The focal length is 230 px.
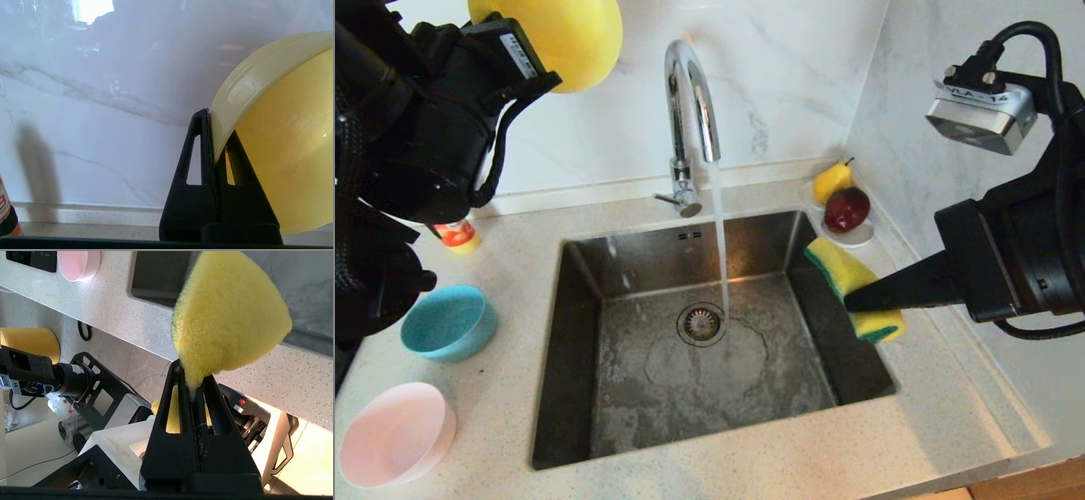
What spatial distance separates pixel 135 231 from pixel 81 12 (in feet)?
1.32

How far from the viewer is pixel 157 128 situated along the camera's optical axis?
379 millimetres

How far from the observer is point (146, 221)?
1.529 ft

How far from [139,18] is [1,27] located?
0.18 m

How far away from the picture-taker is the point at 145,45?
32.0 centimetres

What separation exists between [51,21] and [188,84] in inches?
7.98

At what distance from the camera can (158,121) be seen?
37.3 centimetres

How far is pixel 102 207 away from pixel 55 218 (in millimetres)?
95

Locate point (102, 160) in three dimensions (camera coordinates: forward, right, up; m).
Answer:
(0.410, -0.112, -0.064)

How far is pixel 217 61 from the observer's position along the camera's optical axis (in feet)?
1.06

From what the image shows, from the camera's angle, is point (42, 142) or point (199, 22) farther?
point (42, 142)

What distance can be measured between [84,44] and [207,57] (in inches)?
6.81

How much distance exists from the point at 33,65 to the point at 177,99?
0.21m

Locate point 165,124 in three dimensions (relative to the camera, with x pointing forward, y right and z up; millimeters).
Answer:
(375, -2, 0)

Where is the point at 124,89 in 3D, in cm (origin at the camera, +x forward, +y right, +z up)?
(34.9, -6.3, 5.3)

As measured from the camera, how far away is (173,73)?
0.34 m

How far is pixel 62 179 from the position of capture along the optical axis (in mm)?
431

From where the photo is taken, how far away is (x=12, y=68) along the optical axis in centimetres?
34.2

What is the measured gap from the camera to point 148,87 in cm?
34.5
